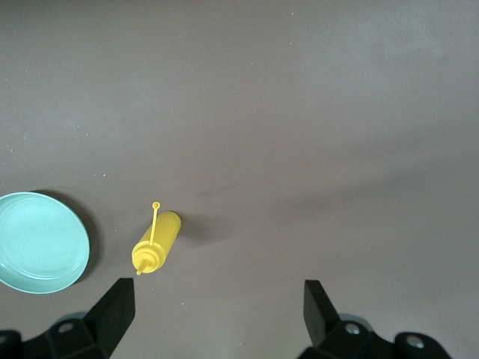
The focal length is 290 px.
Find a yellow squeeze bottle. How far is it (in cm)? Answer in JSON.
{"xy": [150, 252], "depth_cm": 39.3}
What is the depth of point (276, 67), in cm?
48.7
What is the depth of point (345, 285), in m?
0.577
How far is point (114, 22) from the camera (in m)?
0.466
